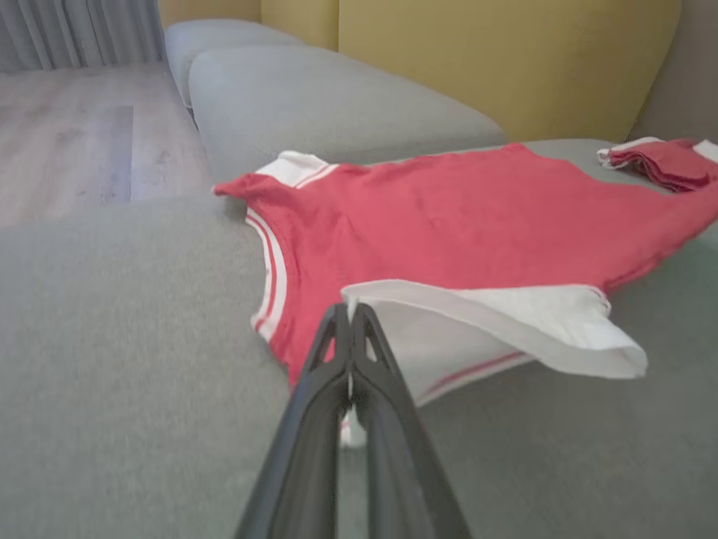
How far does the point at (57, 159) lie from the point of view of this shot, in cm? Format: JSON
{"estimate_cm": 133.5}

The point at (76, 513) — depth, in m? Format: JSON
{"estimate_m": 0.144}

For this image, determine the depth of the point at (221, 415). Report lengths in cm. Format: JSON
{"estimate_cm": 18.4}

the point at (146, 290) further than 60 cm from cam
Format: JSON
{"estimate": false}

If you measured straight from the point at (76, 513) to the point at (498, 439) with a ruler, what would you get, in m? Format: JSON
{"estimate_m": 0.202}

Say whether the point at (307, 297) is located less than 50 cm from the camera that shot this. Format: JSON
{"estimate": true}

